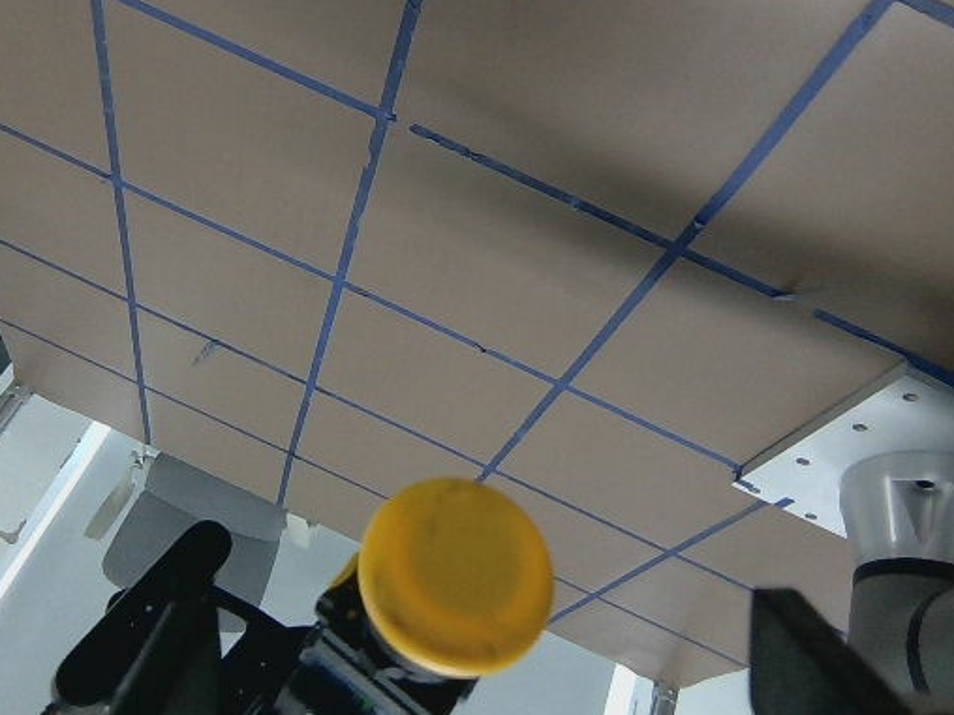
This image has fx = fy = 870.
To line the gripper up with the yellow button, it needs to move 6 millimetres to the left.
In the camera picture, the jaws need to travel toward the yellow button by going up.
